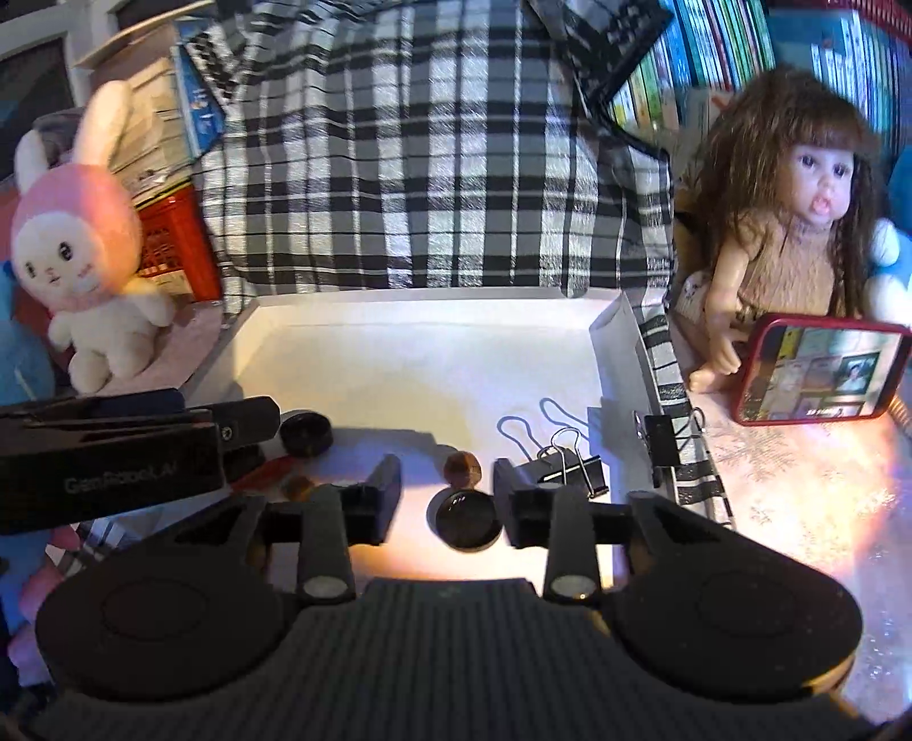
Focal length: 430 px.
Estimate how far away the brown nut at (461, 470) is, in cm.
23.2
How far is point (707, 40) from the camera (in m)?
0.255
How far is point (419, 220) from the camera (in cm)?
31.2
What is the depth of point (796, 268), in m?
0.230
